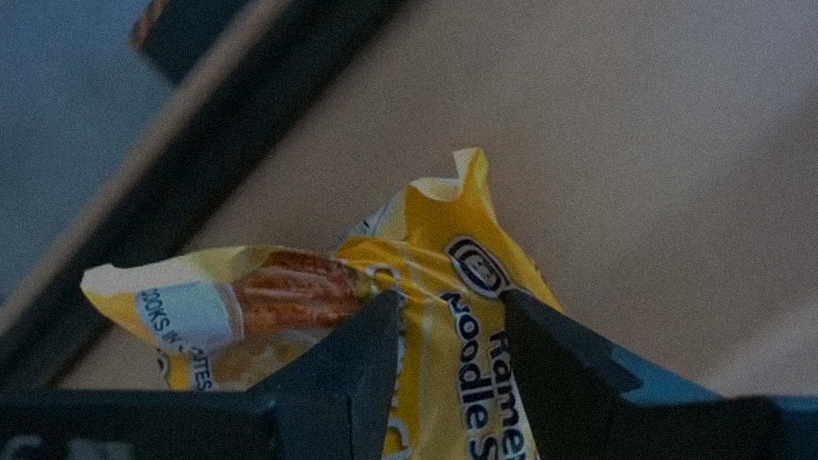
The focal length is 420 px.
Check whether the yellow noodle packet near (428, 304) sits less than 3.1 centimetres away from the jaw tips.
yes
